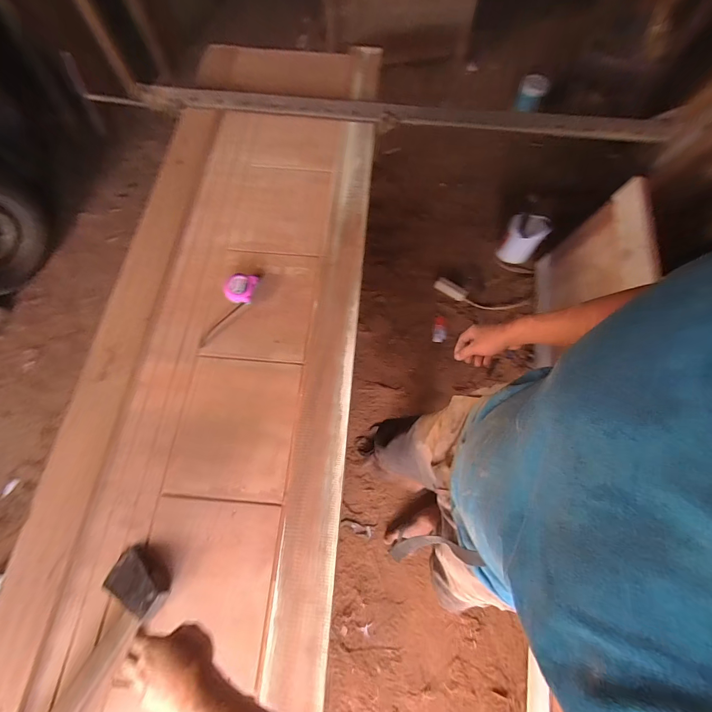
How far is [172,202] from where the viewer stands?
0.92 m

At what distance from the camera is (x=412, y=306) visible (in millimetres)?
1726

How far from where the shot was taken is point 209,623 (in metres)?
0.56

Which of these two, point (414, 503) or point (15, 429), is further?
point (15, 429)

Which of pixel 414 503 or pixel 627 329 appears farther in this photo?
pixel 414 503

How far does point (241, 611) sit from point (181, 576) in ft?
0.40

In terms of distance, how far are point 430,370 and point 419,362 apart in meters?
0.07

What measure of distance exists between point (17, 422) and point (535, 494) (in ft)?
7.48

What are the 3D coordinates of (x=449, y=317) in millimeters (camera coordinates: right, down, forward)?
(478, -198, 1724)

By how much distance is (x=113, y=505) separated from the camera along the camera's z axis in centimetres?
64.0

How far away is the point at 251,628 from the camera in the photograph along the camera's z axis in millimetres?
568

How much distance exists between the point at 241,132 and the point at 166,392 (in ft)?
2.65

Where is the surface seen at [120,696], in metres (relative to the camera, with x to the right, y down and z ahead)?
(-0.372, 0.539, 0.535)

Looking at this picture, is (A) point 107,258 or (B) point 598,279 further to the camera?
(A) point 107,258

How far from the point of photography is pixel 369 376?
61.36 inches

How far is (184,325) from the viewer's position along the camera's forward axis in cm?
80.7

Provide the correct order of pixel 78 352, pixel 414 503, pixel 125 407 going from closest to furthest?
pixel 125 407, pixel 414 503, pixel 78 352

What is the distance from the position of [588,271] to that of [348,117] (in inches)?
44.94

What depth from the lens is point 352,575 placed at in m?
1.26

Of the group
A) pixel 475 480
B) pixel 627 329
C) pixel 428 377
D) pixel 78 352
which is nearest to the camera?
pixel 627 329

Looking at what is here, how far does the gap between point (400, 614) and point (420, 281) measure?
144.9 centimetres

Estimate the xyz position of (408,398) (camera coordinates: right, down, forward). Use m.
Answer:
(0.234, 0.191, 1.519)

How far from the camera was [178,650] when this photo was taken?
408mm
